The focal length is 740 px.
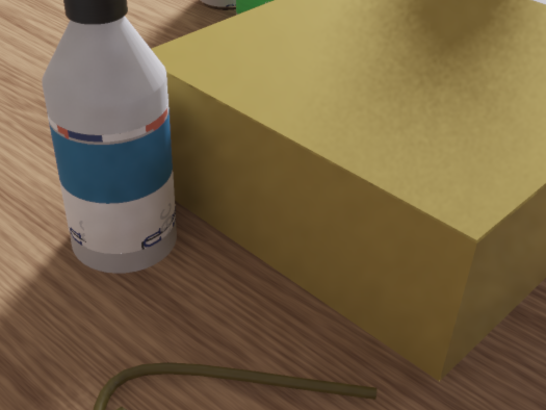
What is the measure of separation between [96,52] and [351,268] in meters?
0.165

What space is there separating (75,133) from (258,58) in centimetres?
12.5

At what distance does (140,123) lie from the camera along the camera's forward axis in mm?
369

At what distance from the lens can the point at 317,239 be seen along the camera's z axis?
0.388 m

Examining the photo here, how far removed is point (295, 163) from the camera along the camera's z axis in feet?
1.225

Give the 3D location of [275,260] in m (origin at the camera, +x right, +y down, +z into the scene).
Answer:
(0.001, 0.032, 0.424)

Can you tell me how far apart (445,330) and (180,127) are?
0.628 ft

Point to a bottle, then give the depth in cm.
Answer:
(110,131), 36.4 cm

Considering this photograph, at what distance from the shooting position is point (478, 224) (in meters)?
0.321

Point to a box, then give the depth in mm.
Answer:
(412, 144), 369 mm

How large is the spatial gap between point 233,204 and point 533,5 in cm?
25.3

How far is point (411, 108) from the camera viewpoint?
0.396 meters

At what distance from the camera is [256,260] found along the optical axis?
0.434 m

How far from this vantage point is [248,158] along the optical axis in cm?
40.0

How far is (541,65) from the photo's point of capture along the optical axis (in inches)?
17.33

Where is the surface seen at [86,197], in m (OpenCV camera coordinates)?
(-0.099, -0.004, 0.390)
